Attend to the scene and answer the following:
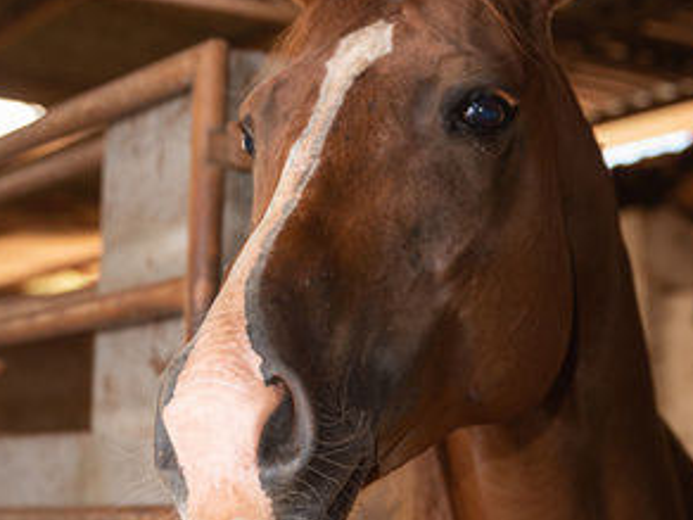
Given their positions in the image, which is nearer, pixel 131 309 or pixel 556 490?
pixel 556 490

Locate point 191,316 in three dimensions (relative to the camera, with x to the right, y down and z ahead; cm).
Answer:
(-23, 8, 210)

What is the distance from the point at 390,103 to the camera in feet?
5.22

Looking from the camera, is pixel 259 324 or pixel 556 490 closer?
pixel 259 324

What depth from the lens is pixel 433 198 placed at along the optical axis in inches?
62.4

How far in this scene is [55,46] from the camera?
999 cm

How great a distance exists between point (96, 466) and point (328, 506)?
118cm

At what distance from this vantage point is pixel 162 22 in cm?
945

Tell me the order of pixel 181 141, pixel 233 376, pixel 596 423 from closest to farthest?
pixel 233 376 → pixel 596 423 → pixel 181 141

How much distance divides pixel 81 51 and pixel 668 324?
479 centimetres

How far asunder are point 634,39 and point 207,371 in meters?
8.11

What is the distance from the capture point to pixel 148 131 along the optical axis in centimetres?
248

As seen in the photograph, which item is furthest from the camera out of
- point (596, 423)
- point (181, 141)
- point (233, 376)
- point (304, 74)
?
point (181, 141)

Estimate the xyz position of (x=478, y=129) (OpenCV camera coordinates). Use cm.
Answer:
(15, -15, 165)

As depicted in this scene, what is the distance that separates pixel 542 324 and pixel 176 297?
647 millimetres

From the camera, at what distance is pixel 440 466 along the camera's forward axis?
6.64 feet

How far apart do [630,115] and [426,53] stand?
9209mm

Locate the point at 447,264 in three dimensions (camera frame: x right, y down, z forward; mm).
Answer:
(110, 5, 1588)

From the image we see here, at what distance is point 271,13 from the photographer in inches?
315

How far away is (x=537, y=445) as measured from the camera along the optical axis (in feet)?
6.19

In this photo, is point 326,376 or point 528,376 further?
point 528,376

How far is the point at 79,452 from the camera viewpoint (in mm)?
2552

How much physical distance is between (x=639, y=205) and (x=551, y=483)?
333 inches
